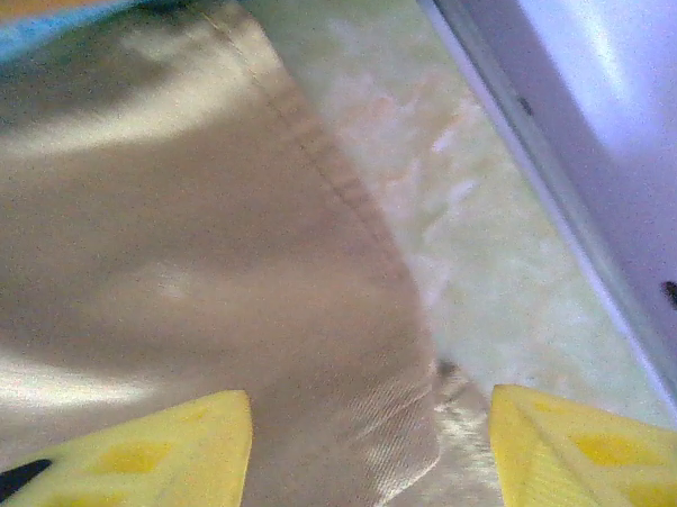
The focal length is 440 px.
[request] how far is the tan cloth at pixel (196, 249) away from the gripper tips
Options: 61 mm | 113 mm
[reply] 113 mm
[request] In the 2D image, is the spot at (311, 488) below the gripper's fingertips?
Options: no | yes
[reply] yes
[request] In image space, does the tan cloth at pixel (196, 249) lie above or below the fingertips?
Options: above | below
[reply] above
